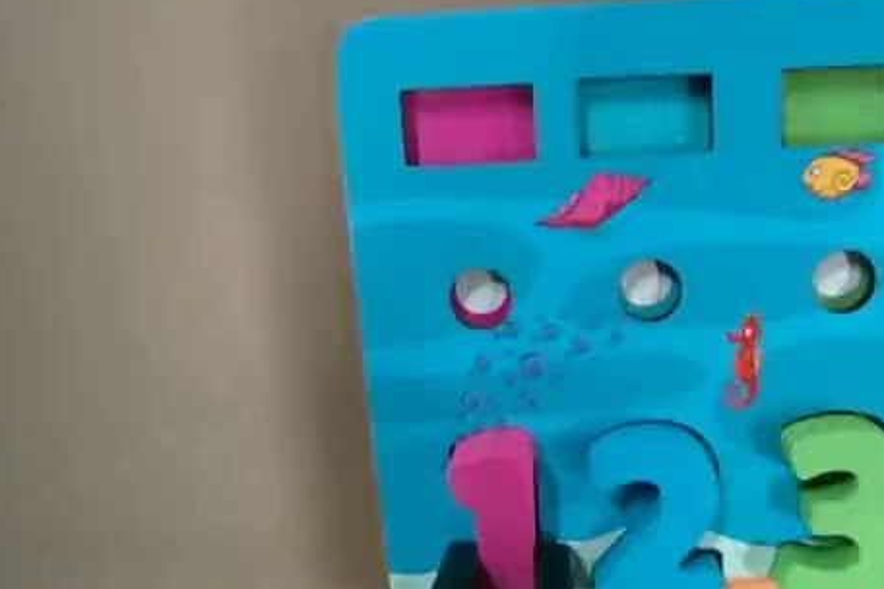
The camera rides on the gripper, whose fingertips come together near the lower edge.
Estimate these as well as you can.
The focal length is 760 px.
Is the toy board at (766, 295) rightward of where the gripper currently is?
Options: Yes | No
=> Yes
